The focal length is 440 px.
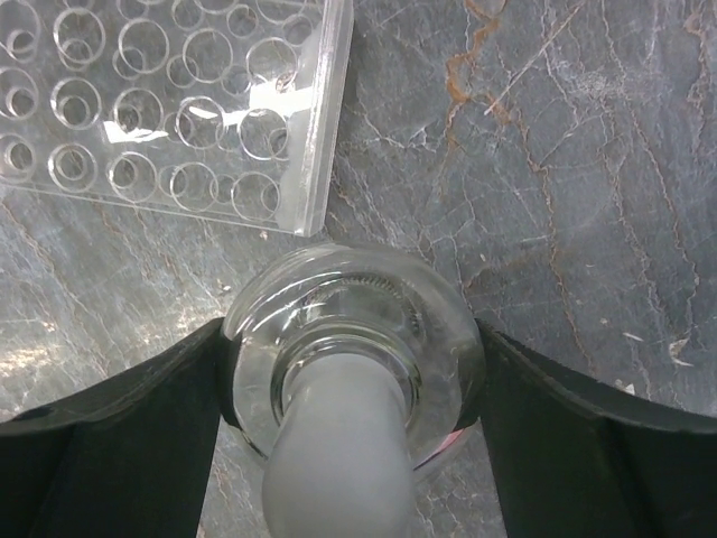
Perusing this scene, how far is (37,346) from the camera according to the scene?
0.177 meters

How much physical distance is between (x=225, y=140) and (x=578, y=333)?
151 millimetres

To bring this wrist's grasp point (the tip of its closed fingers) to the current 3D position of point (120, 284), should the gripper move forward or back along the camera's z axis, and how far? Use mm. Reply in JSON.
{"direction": "forward", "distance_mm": 22}

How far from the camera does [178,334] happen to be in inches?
6.83

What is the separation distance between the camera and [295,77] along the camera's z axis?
152 mm

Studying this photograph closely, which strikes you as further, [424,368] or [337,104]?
[337,104]

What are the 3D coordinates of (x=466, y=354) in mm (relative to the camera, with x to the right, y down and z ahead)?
(31, 24, 124)

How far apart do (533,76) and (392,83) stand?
0.050m

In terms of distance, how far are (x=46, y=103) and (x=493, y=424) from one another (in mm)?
186

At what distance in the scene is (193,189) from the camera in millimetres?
163

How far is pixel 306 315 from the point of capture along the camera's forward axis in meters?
0.118

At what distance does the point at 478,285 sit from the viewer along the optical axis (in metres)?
0.166

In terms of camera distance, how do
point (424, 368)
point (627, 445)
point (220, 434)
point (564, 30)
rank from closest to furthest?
point (627, 445) → point (424, 368) → point (564, 30) → point (220, 434)

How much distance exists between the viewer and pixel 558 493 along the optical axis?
0.276 feet

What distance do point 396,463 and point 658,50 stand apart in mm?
164

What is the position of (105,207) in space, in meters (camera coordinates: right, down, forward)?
(-0.096, -0.024, 0.166)

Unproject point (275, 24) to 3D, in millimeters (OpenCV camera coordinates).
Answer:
(-28, -85, 151)

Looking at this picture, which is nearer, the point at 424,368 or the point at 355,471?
the point at 355,471

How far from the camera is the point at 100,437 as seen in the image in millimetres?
71

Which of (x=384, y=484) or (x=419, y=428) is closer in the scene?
(x=384, y=484)

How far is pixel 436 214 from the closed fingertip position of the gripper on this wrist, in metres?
0.053

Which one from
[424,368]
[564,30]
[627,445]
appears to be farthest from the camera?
[564,30]

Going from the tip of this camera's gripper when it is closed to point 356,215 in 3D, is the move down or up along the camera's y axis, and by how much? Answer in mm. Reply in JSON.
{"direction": "up", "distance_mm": 41}

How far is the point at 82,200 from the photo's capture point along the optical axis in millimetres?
166

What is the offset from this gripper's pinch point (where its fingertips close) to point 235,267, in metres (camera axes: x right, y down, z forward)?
(-0.044, -0.022, 0.019)

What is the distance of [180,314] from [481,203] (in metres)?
0.123

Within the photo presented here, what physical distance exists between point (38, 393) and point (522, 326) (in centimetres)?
19.9
